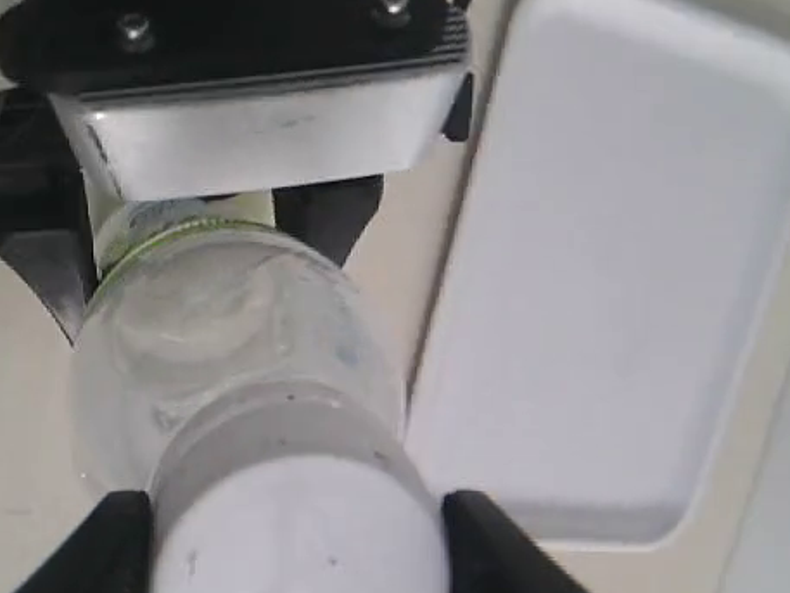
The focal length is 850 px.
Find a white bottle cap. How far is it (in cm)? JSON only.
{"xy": [299, 573], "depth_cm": 9.8}
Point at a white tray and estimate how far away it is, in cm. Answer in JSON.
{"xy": [654, 128], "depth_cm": 40.3}
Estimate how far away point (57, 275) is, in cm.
22.9
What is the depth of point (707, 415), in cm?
46.2
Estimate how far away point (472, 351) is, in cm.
39.5
